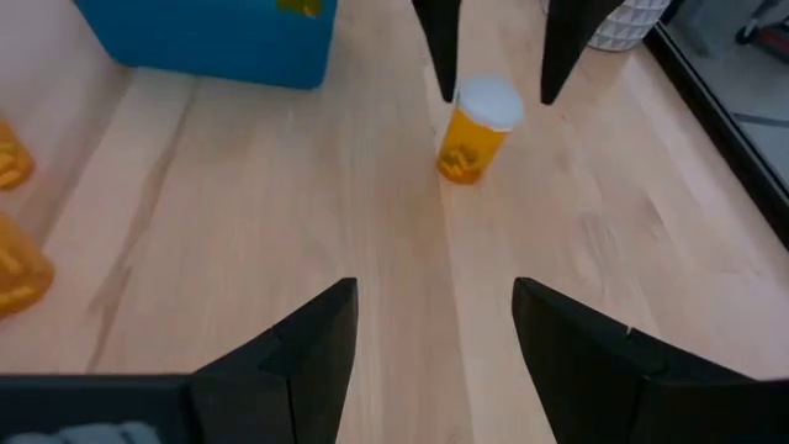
Suppose a light puff of air blows the bottle at (26, 267) slightly toward the camera's left. Do the bottle at (26, 267) and the white cap at (488, 99) end up further apart or closer together?
further apart

Which half, bottom or top, does the bottle at (26, 267) occupy after the frame is given a three-quarter turn anticlockwise?
top

